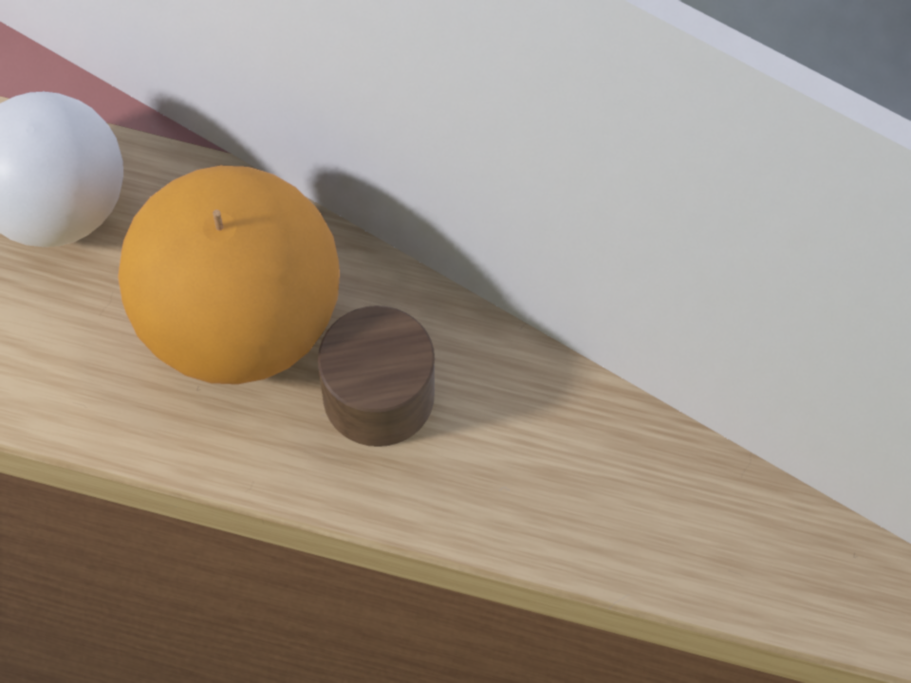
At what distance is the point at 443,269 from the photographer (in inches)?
27.39

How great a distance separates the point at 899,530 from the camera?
65.5cm

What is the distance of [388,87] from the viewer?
1.978 ft

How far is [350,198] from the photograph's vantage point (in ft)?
2.267

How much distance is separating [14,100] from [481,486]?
21.8 cm

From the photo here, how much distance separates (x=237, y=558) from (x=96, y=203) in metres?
0.910

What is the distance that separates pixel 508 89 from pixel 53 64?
0.250 metres

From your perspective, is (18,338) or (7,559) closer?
(18,338)

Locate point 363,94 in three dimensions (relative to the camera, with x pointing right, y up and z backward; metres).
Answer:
(-0.030, 0.082, -0.616)

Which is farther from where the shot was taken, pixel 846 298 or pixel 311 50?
pixel 311 50

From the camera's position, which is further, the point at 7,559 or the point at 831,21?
the point at 7,559

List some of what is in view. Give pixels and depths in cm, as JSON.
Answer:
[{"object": "cylinder", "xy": [377, 376], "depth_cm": 64.5}]

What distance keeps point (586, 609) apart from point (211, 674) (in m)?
0.905

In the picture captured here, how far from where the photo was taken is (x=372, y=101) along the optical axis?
61.7cm

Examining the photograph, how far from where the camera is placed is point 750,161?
1.696ft

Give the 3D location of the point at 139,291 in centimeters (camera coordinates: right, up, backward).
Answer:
(-10.8, 1.7, -63.3)

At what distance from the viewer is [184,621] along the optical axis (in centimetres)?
152.7

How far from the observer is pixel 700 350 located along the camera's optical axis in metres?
0.629
